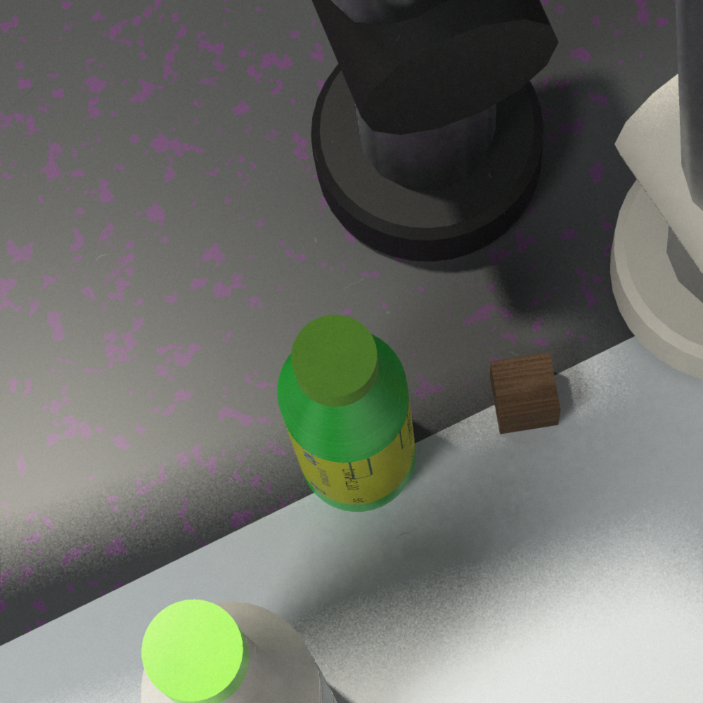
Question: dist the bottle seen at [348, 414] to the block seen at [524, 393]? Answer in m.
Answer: 0.125

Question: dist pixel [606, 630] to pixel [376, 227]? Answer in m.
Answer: 0.189

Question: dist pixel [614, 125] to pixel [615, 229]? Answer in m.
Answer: 0.067

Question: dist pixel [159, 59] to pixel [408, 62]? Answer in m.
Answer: 0.247

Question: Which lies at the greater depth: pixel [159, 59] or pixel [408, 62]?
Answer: pixel [159, 59]

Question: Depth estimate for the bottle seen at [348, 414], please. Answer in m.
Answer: 0.730

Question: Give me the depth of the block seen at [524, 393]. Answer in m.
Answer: 0.832

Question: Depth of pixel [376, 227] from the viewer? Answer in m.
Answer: 0.849

